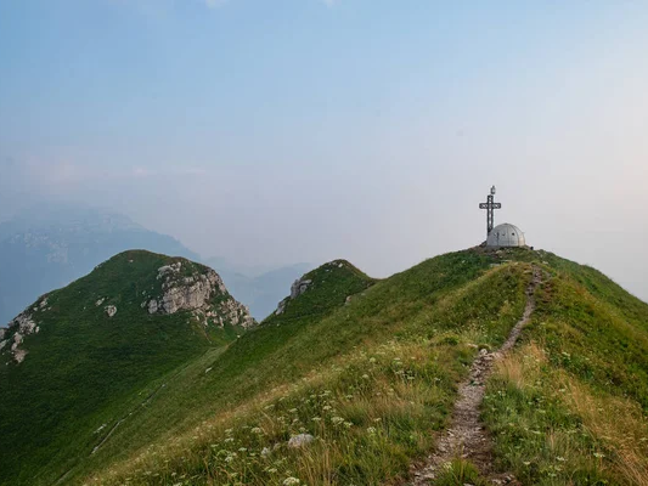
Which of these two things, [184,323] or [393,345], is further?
[184,323]

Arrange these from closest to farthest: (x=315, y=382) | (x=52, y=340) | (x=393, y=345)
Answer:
(x=315, y=382) < (x=393, y=345) < (x=52, y=340)

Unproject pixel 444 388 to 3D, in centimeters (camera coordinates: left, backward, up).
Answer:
(-348, -1033, -422)

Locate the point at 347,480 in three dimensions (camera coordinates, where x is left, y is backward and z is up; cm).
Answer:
(-41, -627, -417)

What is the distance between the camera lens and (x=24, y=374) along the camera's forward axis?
64.5 m

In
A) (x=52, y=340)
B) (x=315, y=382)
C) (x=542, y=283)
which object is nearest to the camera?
(x=315, y=382)

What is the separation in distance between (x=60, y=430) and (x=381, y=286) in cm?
5110

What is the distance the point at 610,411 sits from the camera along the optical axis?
9638 millimetres

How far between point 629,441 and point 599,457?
1880 mm

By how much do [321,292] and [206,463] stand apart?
46962 mm

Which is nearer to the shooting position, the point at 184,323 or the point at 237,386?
the point at 237,386

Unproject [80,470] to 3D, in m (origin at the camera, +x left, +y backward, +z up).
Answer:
(23.40, -34.75, -22.04)

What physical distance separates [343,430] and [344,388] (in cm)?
297

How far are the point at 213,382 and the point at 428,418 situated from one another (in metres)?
34.6

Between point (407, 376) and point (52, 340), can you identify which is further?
point (52, 340)

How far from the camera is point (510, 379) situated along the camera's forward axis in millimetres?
10154

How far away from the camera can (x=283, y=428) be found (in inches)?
365

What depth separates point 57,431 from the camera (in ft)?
172

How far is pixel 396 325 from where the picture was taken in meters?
27.2

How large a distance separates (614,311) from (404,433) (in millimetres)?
27185

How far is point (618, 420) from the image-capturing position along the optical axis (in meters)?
8.56

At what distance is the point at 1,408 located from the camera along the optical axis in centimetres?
5827

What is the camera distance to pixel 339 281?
57245mm
